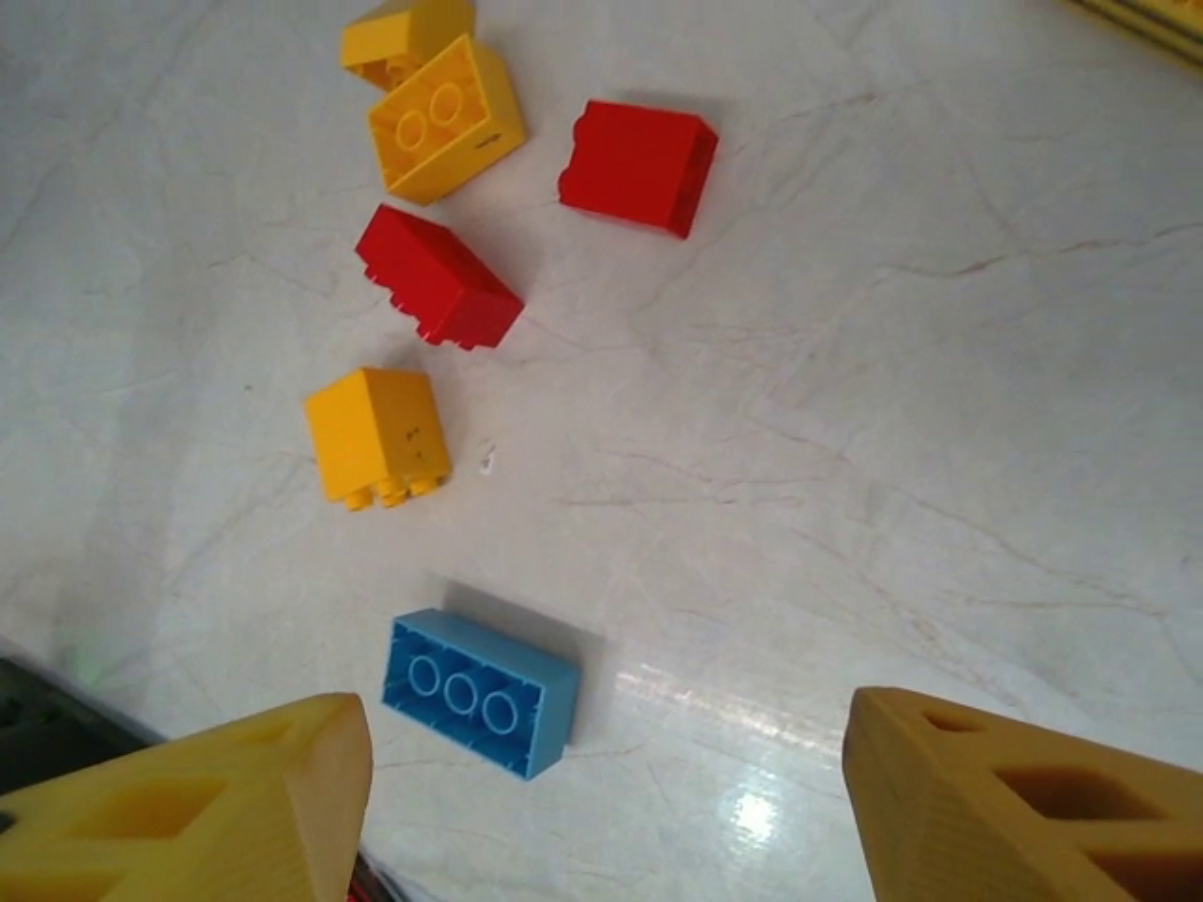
Suppose the yellow lego seen at (373, 423) gets towed away from the red lego seen at (641, 160). Which side of the yellow lego seen at (373, 423) is at the front, right or left?

Left.

From this camera angle, which side of the yellow lego seen at (373, 423) should you search to find the red lego seen at (641, 160): right or left?

Right.

